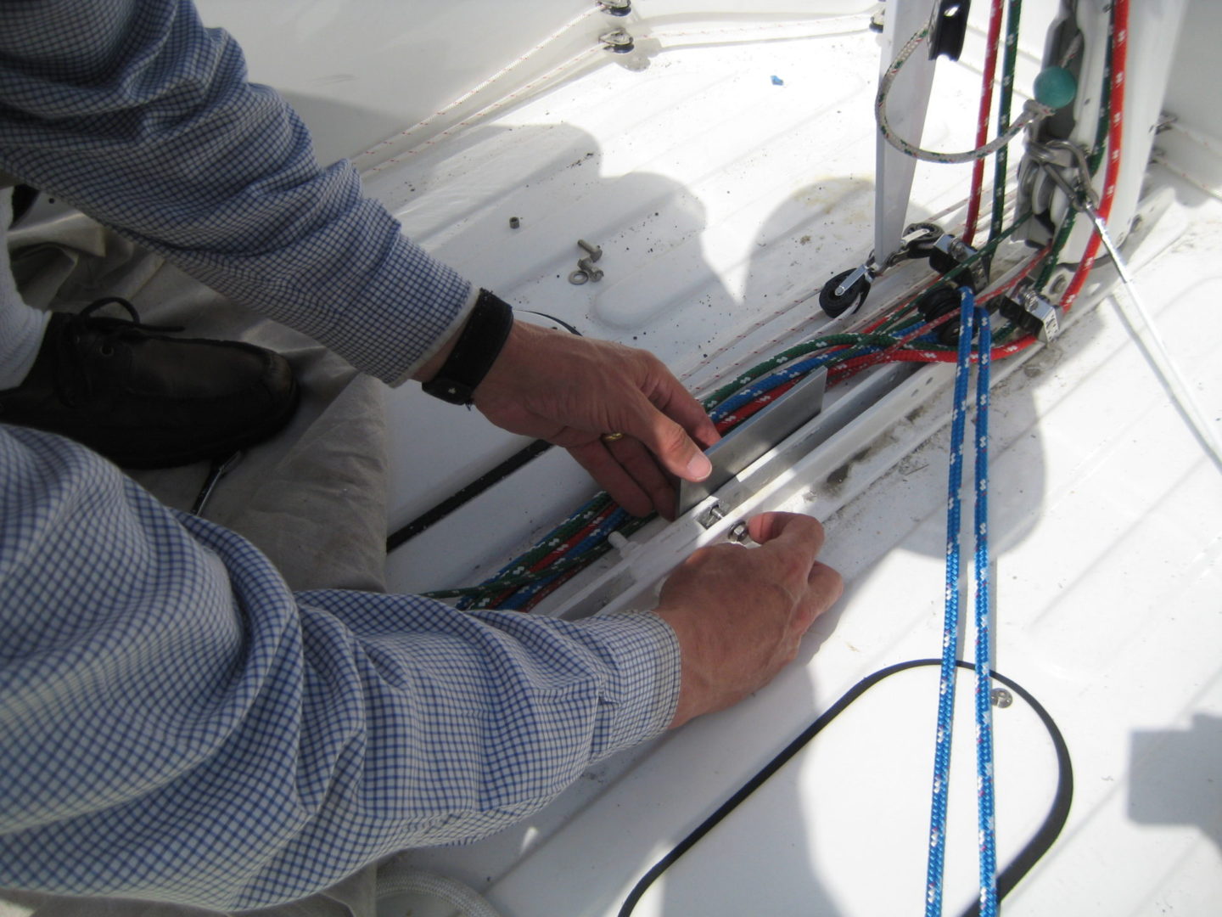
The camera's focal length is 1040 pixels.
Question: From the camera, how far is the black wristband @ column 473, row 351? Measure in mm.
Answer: 689 millimeters.

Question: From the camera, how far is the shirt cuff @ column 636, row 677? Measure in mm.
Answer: 585 millimeters.

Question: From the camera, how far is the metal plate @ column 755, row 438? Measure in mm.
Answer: 728 millimeters.

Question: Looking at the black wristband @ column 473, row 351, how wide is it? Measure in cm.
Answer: 2.9 centimeters.

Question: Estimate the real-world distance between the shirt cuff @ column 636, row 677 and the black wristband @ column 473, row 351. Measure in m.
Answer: 0.244 meters.

